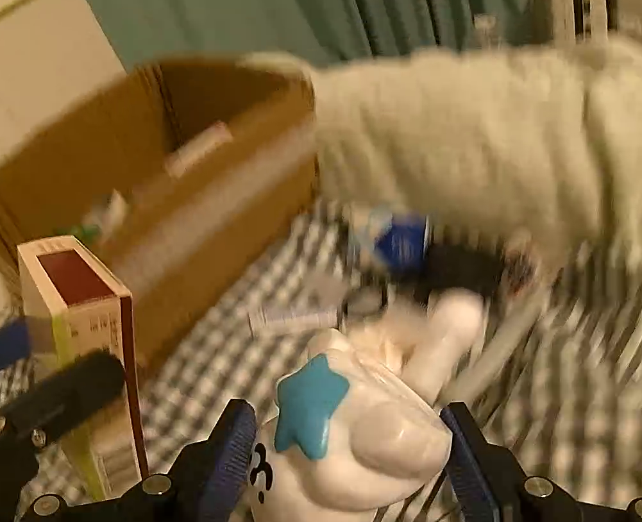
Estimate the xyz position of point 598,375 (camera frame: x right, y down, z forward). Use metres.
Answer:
(0.151, 0.059, 0.171)

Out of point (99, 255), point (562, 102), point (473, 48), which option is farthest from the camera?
point (473, 48)

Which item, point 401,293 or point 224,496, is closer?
point 224,496

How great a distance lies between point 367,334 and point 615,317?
191mm

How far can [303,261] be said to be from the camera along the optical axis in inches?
14.84

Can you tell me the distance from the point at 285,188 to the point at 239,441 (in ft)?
0.865

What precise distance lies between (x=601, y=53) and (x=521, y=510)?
62.9 centimetres

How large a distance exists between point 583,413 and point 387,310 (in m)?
0.171

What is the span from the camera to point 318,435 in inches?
3.65

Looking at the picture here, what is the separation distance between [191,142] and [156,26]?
0.804 meters

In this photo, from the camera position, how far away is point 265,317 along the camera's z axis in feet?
1.046

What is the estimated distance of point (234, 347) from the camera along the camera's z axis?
11.70 inches

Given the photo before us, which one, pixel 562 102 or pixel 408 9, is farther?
pixel 408 9

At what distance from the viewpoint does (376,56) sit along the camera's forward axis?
209.7cm

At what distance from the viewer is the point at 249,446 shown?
10.4 centimetres

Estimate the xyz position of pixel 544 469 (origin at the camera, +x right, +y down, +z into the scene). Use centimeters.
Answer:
(11.4, 10.5, 15.9)

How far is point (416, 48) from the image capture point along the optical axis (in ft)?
6.448

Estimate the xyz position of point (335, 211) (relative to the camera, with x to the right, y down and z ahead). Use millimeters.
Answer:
(14, -50, 392)

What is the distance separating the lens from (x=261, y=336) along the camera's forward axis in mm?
305

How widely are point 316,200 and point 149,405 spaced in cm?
25.1

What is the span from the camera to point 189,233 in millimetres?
258

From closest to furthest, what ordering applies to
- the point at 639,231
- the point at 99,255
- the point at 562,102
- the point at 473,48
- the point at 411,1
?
the point at 99,255, the point at 639,231, the point at 562,102, the point at 473,48, the point at 411,1

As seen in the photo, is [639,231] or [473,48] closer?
[639,231]
